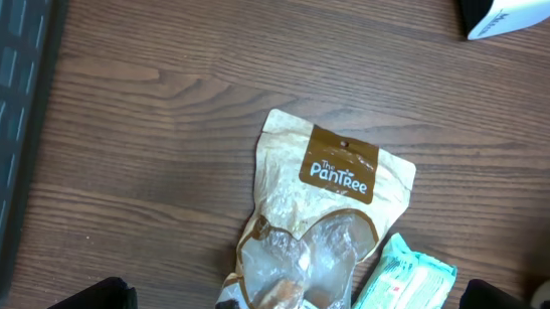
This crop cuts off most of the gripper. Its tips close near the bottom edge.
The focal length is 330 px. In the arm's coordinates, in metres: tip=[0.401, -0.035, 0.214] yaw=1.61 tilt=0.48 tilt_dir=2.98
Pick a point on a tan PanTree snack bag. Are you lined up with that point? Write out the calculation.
Tan PanTree snack bag: pixel (334, 182)
Going straight down, the gripper lands at: (263, 222)
Gap right in the picture ≈ 0.061 m
Gap up in the picture ≈ 0.036 m
Picture right, in the arm's axes = (cos(yaw), sin(yaw)) = (cos(1.61), sin(1.61)) = (-0.039, 0.999)
Picture up, in the arm's axes = (-sin(yaw), cos(yaw)) = (-0.999, -0.039)
Move = gap right × picture right + gap up × picture up = 0.061 × (-0.039, 0.999) + 0.036 × (-0.999, -0.039) = (-0.038, 0.060) m
Goal = tip + move = (0.401, -0.035) + (-0.038, 0.060) = (0.363, 0.025) m
Distance to move = √((-0.038)² + 0.060²) = 0.071 m
Lined up (within 0.02 m)? 0.071 ≥ 0.02, so no
